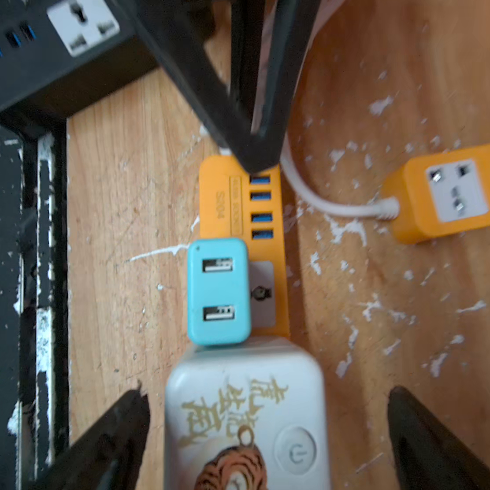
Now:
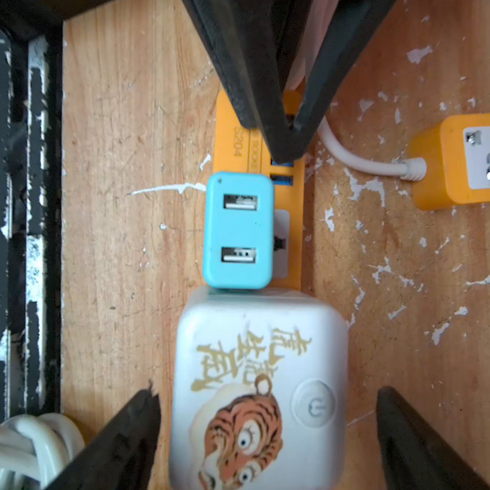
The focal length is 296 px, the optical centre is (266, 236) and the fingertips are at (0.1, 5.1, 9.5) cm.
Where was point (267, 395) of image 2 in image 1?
[250, 445]
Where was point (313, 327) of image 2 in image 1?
[288, 374]
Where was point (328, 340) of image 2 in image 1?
[305, 385]
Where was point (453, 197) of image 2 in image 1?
[425, 232]
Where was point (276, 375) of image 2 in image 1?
[257, 424]
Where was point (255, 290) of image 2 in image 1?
[237, 344]
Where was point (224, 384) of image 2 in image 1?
[209, 438]
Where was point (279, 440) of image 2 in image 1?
out of view
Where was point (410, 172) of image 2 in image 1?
[384, 212]
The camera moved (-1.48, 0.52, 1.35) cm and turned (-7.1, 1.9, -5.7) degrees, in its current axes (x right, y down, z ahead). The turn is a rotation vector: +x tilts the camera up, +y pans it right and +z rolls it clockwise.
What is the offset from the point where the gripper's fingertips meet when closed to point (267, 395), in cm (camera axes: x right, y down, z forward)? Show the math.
Match in image 1: (250, 445)
Lens distortion: small
Corrected for the turn = (250, 445) rotated by (7.1, -1.9, 5.7) degrees = (224, 392)
Parallax in x = 224 - 267 = -43 px
Pixels from centre = 224 - 266 = -42 px
Depth = (focal length * move right - pixels from centre * move ahead) / parallax = (296 * (-1.48) - (-42) * 1.35) / (-43) = (-438.08 - (-56.7)) / (-43) = -381.38 / (-43) = 8.9 cm
Right of the camera: about 0.0 cm
Down from the camera: about 4.4 cm
Offset = (right, down, depth) - fingertips = (0.0, 4.4, 8.9) - (0.1, 5.1, 9.5) = (-0.1, -0.7, -0.6) cm
Would closing now pinch that exact spot? yes
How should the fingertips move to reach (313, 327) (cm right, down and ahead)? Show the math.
Match in image 1: (288, 374)
Lens distortion: small
Corrected for the turn = (288, 374) rotated by (7.1, -1.9, 5.7) degrees = (266, 332)
Parallax in x = 266 - 313 = -47 px
Pixels from centre = 266 - 266 = 0 px
Depth = (focal length * move right - pixels from centre * move ahead) / parallax = (296 * (-1.48) - 0 * 1.35) / (-47) = (-438.08 - 0) / (-47) = -438.08 / (-47) = 9.3 cm
Right of the camera: about 1.5 cm
Down from the camera: about 2.7 cm
Offset = (right, down, depth) - fingertips = (1.5, 2.7, 9.3) - (0.1, 5.1, 9.5) = (1.4, -2.4, -0.2) cm
Would closing now pinch that exact spot? no
